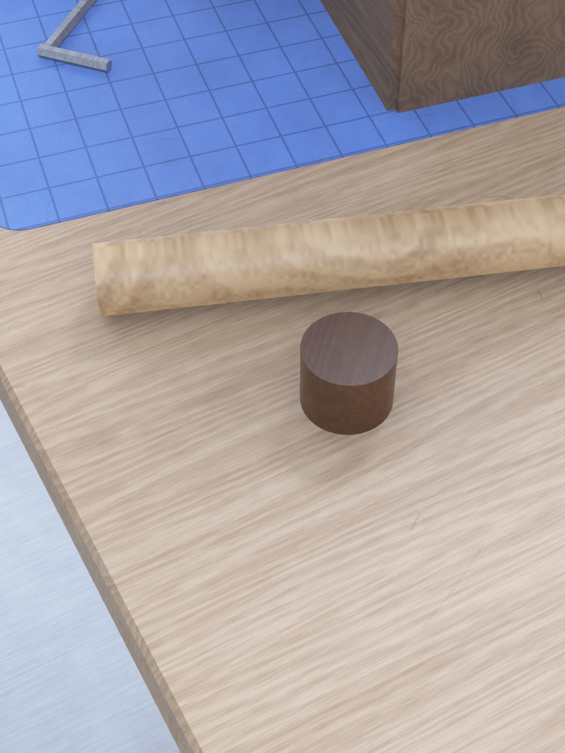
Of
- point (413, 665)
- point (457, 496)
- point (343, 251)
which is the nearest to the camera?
point (413, 665)

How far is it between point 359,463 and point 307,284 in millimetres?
67

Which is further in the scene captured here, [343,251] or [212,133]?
[212,133]

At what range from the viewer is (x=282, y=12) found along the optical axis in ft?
1.75

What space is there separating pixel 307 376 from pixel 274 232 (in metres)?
0.06

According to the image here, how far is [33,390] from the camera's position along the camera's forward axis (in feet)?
1.31

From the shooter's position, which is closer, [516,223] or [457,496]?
[457,496]

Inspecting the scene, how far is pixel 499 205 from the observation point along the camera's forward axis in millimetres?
419

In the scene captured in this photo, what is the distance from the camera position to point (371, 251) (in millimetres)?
410

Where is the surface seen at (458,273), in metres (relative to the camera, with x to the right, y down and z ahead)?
(0.060, -0.035, 0.420)

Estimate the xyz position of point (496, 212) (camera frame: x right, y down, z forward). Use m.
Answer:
(0.073, -0.055, 0.416)

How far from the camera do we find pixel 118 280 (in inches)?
15.85

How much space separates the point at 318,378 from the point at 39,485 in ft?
3.76

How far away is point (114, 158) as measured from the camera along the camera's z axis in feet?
1.55

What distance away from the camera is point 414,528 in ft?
1.20

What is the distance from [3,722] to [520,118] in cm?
99.5

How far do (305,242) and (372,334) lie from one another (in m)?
0.05

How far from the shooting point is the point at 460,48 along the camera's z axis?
0.47 metres

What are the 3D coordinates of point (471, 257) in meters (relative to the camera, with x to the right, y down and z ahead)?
(0.064, -0.040, 0.415)

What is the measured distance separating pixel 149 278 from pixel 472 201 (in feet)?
0.43

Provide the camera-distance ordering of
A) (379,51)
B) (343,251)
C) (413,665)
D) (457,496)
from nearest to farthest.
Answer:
1. (413,665)
2. (457,496)
3. (343,251)
4. (379,51)

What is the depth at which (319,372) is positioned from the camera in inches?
14.68

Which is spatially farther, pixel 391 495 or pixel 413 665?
pixel 391 495
